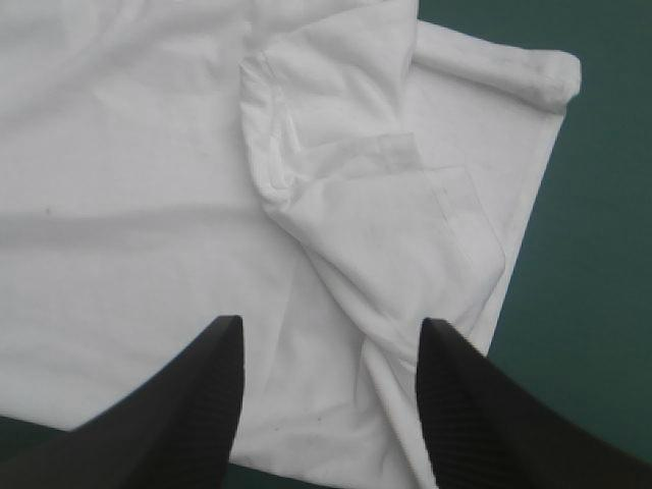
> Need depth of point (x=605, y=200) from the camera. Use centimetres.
roughly 30 cm
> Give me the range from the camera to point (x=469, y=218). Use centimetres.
roughly 31 cm
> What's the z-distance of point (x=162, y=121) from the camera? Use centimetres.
roughly 33 cm
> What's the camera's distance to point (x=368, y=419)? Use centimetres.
roughly 31 cm
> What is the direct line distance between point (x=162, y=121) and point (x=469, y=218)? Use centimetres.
roughly 21 cm
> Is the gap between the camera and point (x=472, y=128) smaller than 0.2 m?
no
